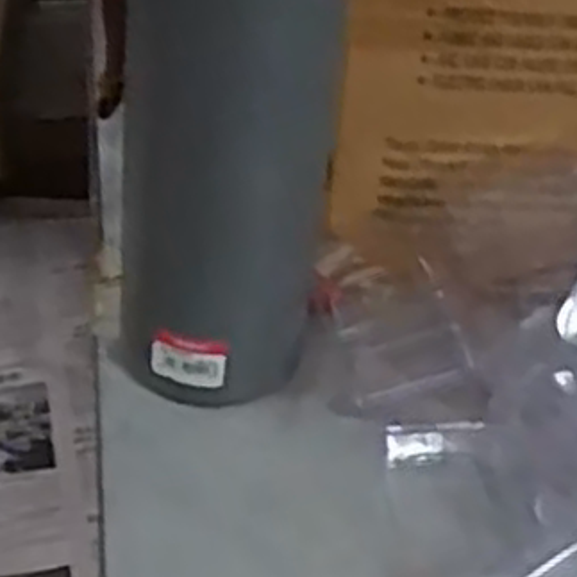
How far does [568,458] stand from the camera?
50.4 centimetres

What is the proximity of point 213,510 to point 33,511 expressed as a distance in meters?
0.50

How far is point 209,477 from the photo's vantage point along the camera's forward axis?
20.11 inches

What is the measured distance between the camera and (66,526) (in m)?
0.95

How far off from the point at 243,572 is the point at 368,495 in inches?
2.55

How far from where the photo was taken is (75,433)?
1.02 m

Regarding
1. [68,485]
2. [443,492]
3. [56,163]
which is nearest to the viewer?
[443,492]

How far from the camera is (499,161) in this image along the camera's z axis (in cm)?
57.6

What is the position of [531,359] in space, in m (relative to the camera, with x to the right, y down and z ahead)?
(0.103, 0.030, 0.515)

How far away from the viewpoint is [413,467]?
0.52 metres

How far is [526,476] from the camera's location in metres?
0.51

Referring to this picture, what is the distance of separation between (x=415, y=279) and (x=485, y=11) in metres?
0.12

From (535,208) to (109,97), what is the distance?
215mm

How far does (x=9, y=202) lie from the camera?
1.25m

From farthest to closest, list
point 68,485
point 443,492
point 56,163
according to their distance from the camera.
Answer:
point 56,163 → point 68,485 → point 443,492

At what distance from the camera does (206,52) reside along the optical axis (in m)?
0.46

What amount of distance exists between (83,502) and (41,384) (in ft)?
0.44

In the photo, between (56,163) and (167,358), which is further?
(56,163)

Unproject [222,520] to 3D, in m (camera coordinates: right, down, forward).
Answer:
(-0.026, 0.092, 0.493)

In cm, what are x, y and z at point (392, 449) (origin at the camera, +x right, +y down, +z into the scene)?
(4.4, 6.8, 51.8)

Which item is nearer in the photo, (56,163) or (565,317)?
(565,317)

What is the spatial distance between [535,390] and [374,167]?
0.14 m
